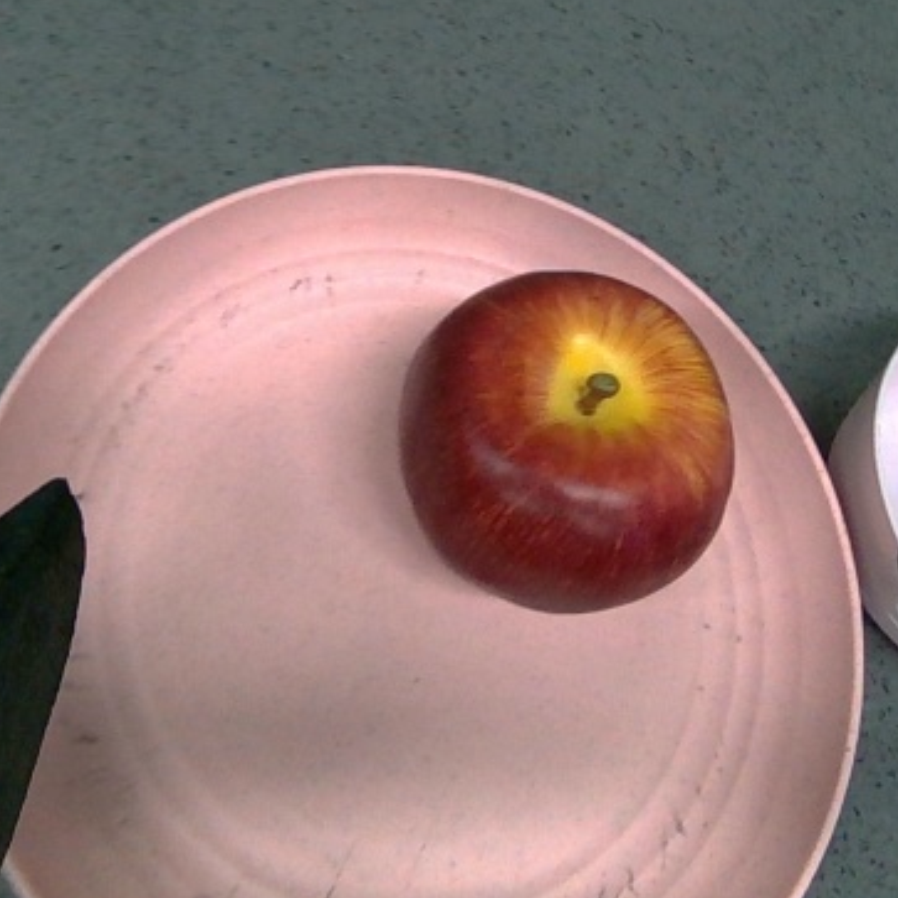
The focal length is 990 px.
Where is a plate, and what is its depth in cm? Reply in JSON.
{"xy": [305, 723], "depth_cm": 23.9}
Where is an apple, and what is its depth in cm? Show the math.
Pixel: (570, 451)
Edge pixels: (551, 273), (581, 608)
Size in pixels = √((581 - 551)² + (608 - 273)²) = 336 px
Physical size ≈ 7.5 cm
Distance from the camera = focal length × physical size / size in pixels = 990 × 7.5 / 336 = 22.1 cm
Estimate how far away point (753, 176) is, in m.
0.347
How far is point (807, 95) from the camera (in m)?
0.369
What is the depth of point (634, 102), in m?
0.352
